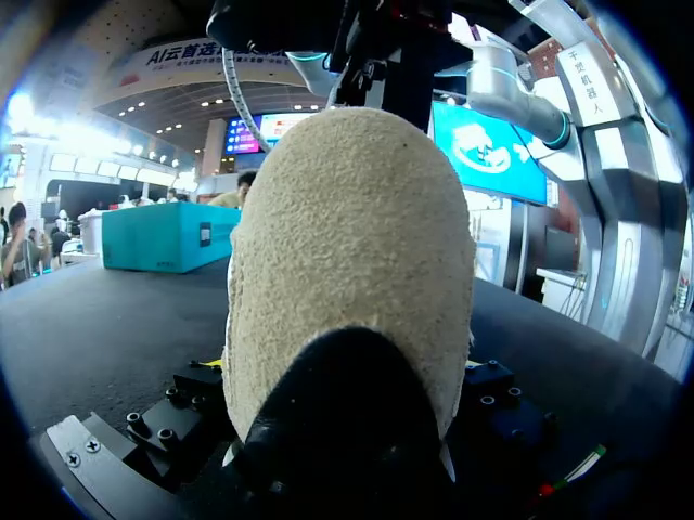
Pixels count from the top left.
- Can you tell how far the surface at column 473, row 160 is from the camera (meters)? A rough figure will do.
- Approximately 1.33 m.
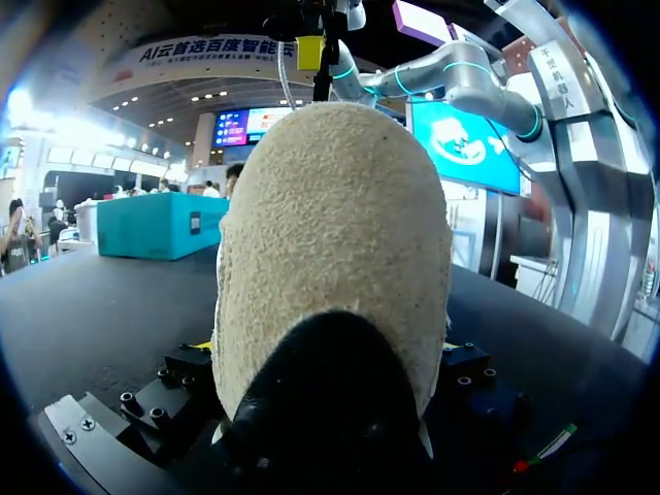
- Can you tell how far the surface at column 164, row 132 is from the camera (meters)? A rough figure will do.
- Approximately 5.10 m.
